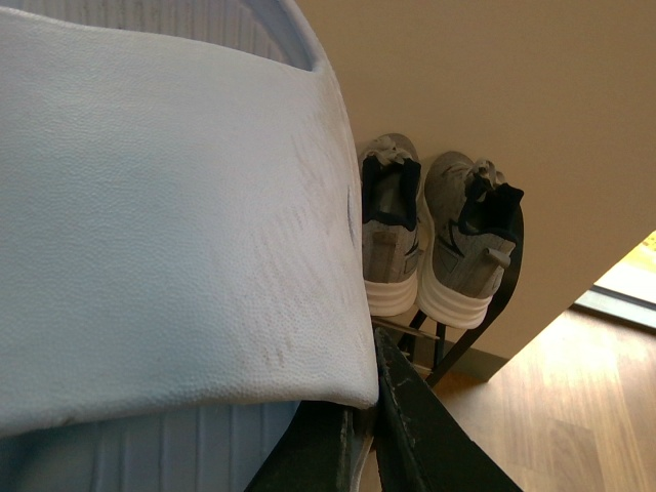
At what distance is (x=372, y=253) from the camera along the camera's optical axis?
0.352 m

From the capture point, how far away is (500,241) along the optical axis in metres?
0.343

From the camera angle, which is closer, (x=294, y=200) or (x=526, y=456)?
(x=294, y=200)

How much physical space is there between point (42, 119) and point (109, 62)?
0.056ft

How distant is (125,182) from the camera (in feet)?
0.210

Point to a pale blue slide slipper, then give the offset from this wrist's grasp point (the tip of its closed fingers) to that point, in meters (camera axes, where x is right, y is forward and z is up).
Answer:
(165, 227), offset (-0.033, -0.037, 0.026)

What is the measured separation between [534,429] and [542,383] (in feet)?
0.440

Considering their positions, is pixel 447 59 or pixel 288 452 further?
pixel 447 59

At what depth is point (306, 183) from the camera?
7.9 cm

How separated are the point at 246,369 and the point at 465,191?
395 mm

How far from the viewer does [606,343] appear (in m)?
1.082

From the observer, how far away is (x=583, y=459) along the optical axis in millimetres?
832

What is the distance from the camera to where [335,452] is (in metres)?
0.061

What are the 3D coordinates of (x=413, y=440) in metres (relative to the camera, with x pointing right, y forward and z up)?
(0.013, 0.064, -0.030)

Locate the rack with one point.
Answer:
(499, 292)

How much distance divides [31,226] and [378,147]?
1.348ft

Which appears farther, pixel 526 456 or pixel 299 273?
pixel 526 456

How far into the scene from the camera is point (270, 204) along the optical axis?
0.072m

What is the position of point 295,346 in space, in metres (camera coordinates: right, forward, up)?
(-0.005, 0.065, -0.015)
